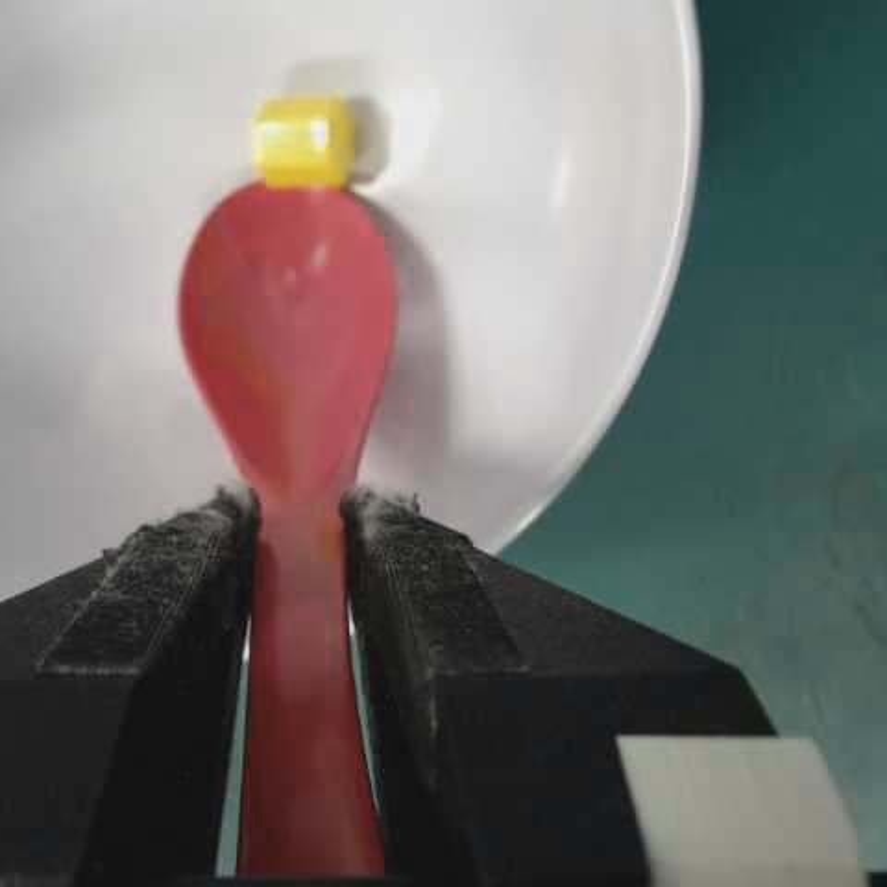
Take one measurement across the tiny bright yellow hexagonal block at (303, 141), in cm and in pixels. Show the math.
Actual size ≈ 1.6 cm
Edges: (303, 97), (303, 189)
Size in pixels = 189 - 97 = 92 px
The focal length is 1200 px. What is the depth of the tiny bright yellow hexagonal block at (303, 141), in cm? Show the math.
Depth = focal length · actual size / size in pixels = 1200 · 1.6 / 92 = 20.9 cm
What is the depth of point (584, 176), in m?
0.182
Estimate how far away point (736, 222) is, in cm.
21.3
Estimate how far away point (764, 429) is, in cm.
22.3
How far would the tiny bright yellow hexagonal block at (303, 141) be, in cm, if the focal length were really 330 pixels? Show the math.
Depth = focal length · actual size / size in pixels = 330 · 1.6 / 92 = 5.7 cm
